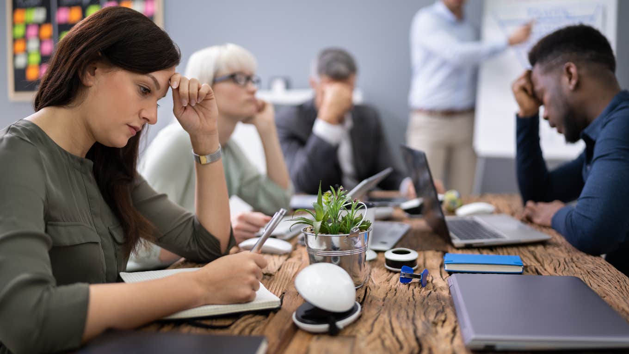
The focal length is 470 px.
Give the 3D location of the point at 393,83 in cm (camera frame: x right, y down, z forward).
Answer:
(52, -61, 310)

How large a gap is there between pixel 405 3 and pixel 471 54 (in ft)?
2.16

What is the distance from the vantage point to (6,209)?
615 millimetres

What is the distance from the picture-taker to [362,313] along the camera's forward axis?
0.69m

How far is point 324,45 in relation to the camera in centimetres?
316

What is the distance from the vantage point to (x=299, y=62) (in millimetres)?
3213

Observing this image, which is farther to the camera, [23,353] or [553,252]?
[553,252]

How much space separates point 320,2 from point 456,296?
2760mm

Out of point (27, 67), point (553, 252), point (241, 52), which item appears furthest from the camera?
point (27, 67)

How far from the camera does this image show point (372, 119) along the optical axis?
2576mm

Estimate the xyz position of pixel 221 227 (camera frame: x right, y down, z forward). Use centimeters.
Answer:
(-20, 11, 102)

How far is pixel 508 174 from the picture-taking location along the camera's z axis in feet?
10.1

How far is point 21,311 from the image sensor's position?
555mm

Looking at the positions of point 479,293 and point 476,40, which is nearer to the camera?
point 479,293

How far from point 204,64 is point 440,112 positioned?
171 cm

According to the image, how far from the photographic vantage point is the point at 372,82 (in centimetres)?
311

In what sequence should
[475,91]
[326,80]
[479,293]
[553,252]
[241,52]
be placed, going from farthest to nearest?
1. [475,91]
2. [326,80]
3. [241,52]
4. [553,252]
5. [479,293]

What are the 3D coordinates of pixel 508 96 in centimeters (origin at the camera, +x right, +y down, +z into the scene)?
(113, -47, 275)

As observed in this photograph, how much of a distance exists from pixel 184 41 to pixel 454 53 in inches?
73.4

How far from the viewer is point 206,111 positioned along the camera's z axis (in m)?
1.01

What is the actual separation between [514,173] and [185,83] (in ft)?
8.62

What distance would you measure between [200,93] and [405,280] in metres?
0.56

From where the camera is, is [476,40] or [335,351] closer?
[335,351]
